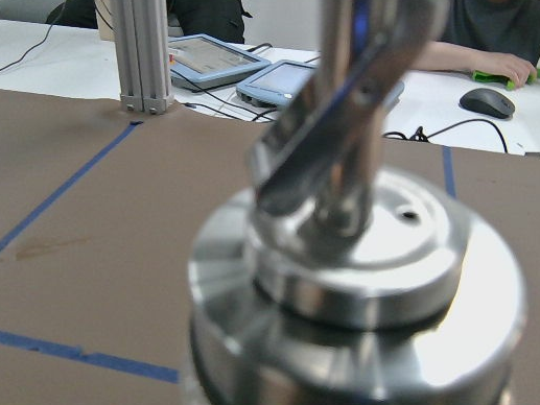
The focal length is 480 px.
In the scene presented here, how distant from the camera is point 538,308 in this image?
1.257 ft

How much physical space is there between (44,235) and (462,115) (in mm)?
793

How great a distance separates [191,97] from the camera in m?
0.97

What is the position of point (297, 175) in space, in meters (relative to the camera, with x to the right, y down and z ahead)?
(0.009, -0.008, 0.151)

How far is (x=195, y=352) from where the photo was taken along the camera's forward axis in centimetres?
18.4

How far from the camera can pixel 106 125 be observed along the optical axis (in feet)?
2.05

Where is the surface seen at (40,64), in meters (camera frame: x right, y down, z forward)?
(-0.532, -0.321, 1.116)

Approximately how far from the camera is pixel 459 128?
2.897 feet

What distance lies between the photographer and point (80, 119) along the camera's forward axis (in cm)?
64.0

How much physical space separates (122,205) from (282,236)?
1.154ft

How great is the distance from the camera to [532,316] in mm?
376

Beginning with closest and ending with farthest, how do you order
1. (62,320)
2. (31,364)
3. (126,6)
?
1. (31,364)
2. (62,320)
3. (126,6)

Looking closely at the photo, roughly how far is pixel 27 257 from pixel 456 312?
0.37 m

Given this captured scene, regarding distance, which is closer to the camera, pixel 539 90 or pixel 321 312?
pixel 321 312

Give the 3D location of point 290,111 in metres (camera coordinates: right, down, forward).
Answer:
(0.007, -0.030, 0.157)

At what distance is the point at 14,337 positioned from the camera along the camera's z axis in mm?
346

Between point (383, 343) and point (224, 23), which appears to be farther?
point (224, 23)

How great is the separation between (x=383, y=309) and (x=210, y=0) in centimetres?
150.8

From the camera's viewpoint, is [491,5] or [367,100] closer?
[367,100]

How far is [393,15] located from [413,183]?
0.08 m

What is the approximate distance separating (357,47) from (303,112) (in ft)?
0.10

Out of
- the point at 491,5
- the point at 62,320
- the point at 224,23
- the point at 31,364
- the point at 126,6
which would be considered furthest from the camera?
the point at 224,23

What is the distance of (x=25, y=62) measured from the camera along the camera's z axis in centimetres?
112.0
